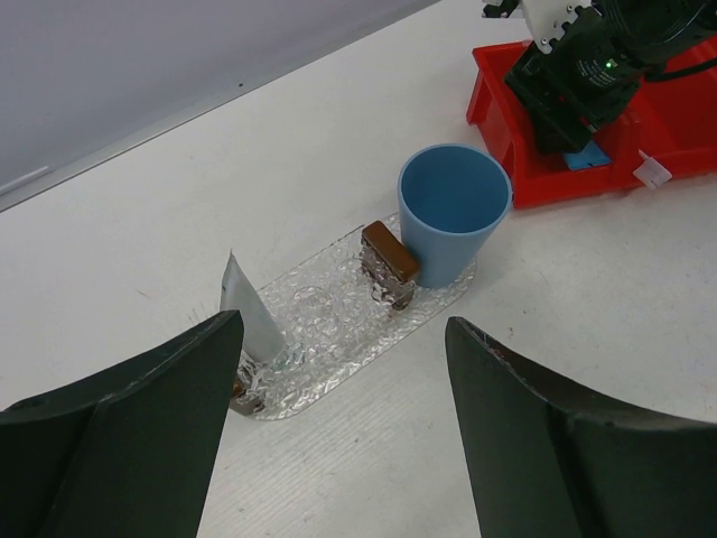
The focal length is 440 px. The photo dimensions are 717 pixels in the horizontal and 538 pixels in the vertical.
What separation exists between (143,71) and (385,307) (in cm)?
40.0

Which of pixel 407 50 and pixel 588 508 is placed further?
pixel 407 50

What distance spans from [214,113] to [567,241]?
44.6 cm

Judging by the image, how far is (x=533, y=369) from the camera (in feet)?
0.320

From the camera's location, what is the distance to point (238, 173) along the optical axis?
1.684 ft

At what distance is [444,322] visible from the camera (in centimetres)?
43.0

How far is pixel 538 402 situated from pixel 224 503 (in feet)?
1.193

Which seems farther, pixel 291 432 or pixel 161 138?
pixel 161 138

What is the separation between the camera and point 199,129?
544 mm

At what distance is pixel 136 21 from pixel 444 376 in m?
0.489

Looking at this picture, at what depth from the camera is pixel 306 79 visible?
0.578 meters

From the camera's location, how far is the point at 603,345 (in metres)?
0.416

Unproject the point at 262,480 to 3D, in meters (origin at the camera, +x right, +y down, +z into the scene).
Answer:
(-0.080, 0.176, 0.373)

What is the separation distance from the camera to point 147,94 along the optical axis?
0.542 m

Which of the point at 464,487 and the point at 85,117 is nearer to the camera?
the point at 464,487

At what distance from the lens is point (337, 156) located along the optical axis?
0.521 metres

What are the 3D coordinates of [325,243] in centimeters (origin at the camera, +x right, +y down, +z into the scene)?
(-3.3, -3.2, 47.1)
